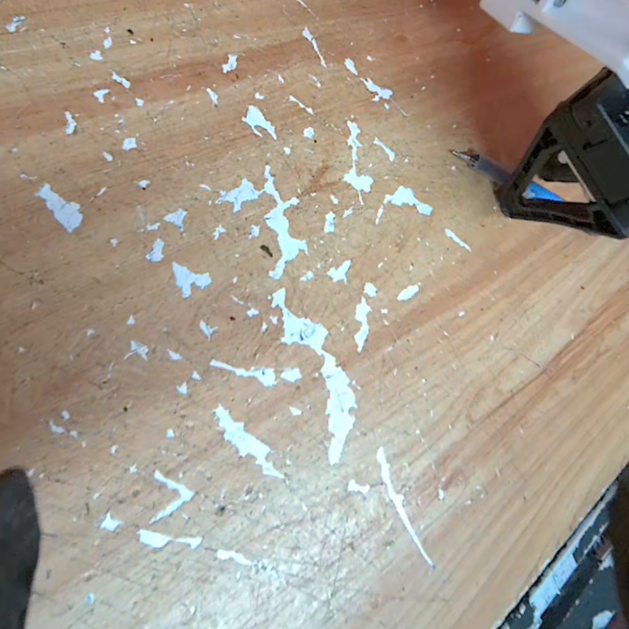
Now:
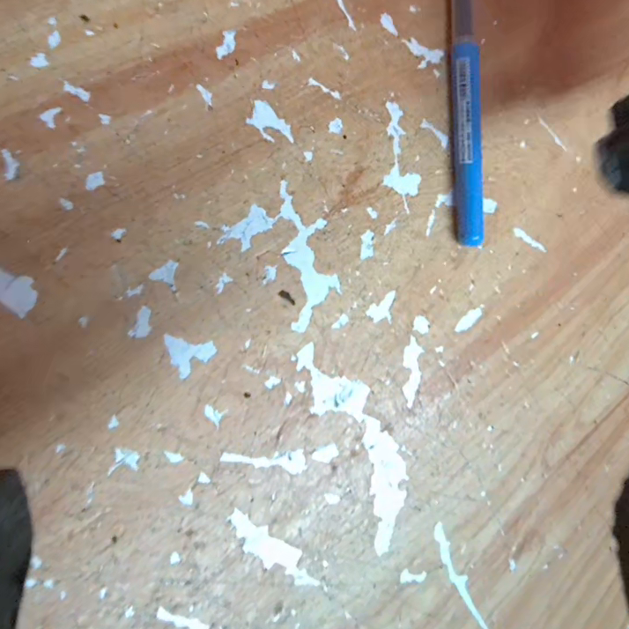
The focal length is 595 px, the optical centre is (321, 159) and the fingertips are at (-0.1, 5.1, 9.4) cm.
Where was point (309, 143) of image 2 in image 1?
[288, 141]
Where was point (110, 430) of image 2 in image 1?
[128, 325]
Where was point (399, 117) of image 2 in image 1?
[357, 133]
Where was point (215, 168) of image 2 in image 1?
[217, 148]
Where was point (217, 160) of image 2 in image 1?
[219, 143]
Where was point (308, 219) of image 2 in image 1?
[285, 196]
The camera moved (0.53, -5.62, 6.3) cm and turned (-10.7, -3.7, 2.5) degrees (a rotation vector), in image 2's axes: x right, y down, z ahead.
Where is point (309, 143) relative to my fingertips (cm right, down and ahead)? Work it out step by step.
In image 1: (288, 141)
Lens distortion: small
Without the rotation = (288, 141) rotated by (10.7, 3.7, -2.5) degrees = (323, 29)
Parallax in y = 29 − 143 = -114 px
Pixels from centre = 29 − 159 = -130 px
Depth = (focal length × move down − pixels from centre × move ahead) ÷ parallax = (595 × (-5.62) − (-130) × 6.3) ÷ (-114) = (-3343.9 − (-819)) ÷ (-114) = -2524.9 ÷ (-114) = 22.1 cm
Right of the camera = (x − centre x) × depth ÷ focal length = (309 − 321) × 22.1 ÷ 595 = -0.4 cm
Down from the camera = (y − centre y) × depth ÷ focal length = (143 − 159) × 22.1 ÷ 595 = -0.6 cm
Offset = (right, down, depth) − fingertips = (-0.4, -0.6, 22.1) − (-0.1, 5.1, 9.4) = (-0.3, -5.7, 12.7) cm
Between the fingers? no
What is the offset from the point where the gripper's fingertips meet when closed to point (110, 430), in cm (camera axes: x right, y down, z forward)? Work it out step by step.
In image 1: (128, 325)
Lens distortion: small
Without the rotation = (128, 325) rotated by (10.7, 3.7, -2.5) degrees = (180, 215)
Parallax in y = 215 − 430 = -215 px
Pixels from centre = 215 − 159 = 56 px
Depth = (focal length × move down − pixels from centre × move ahead) ÷ parallax = (595 × (-5.62) − 56 × 6.3) ÷ (-215) = (-3343.9 − 352.8) ÷ (-215) = -3696.7 ÷ (-215) = 17.2 cm
Right of the camera ≈ -6.1 cm
Down from the camera ≈ 7.4 cm
Offset = (right, down, depth) − fingertips = (-6.1, 7.4, 17.2) − (-0.1, 5.1, 9.4) = (-6.0, 2.3, 7.8) cm
Between the fingers? no
